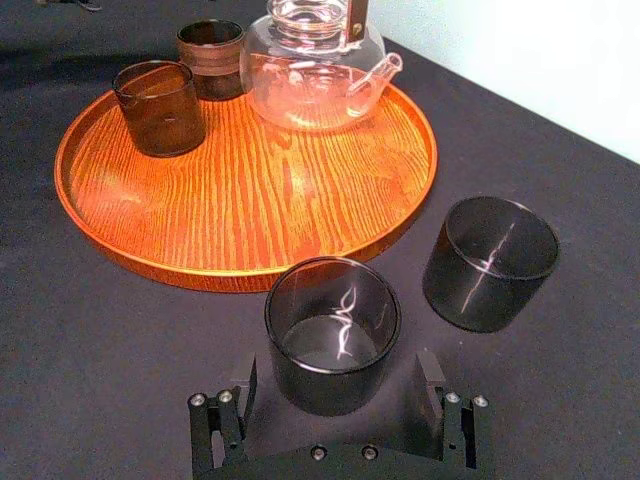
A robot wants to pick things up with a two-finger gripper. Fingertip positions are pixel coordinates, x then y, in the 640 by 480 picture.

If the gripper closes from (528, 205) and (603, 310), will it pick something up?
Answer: No

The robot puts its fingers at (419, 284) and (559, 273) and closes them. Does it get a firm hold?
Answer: Yes

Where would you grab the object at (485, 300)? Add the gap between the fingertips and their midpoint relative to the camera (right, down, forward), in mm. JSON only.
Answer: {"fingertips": [[421, 236], [555, 300]], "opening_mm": 87, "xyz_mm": [101, 13, 244]}

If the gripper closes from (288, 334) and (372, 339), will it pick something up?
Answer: No

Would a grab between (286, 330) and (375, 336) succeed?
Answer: No

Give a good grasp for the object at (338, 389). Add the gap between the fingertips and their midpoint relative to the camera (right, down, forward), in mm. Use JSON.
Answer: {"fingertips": [[251, 325], [412, 340]], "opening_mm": 88, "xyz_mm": [5, 47, 214]}

